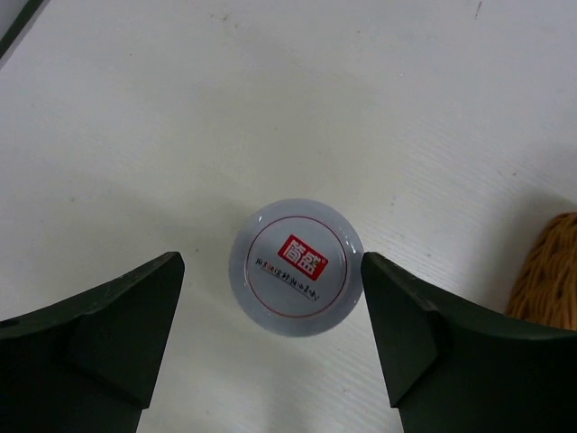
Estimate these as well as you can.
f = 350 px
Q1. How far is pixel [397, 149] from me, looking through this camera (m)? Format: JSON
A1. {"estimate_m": 0.26}

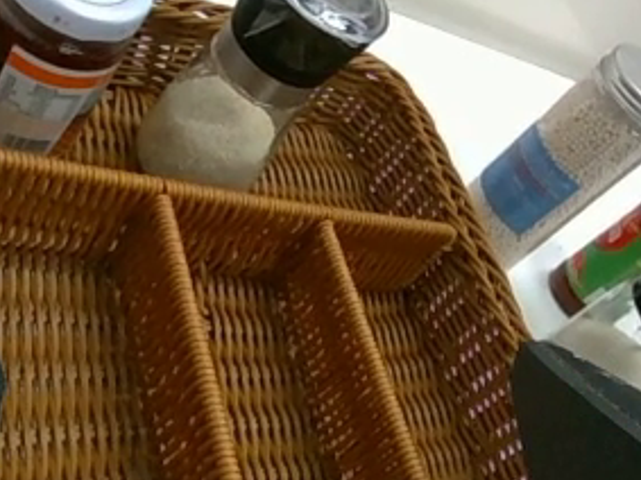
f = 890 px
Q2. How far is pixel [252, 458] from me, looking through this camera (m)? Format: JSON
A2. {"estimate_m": 0.37}

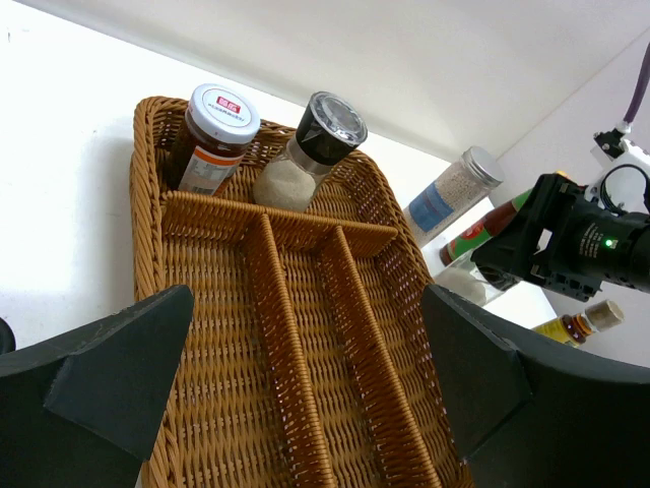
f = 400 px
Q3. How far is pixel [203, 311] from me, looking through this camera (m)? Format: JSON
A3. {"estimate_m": 0.32}

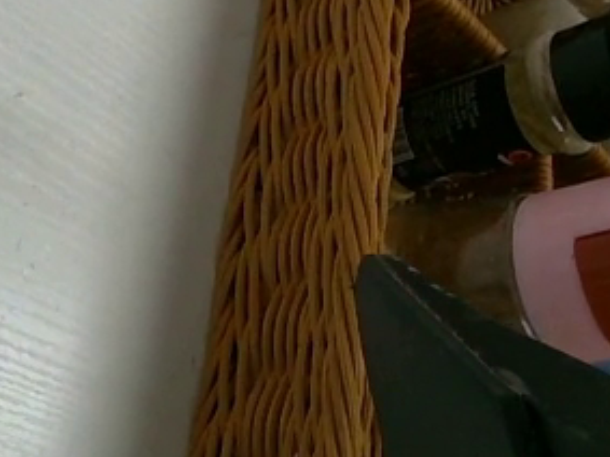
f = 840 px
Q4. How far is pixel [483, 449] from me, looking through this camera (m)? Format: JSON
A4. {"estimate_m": 0.09}

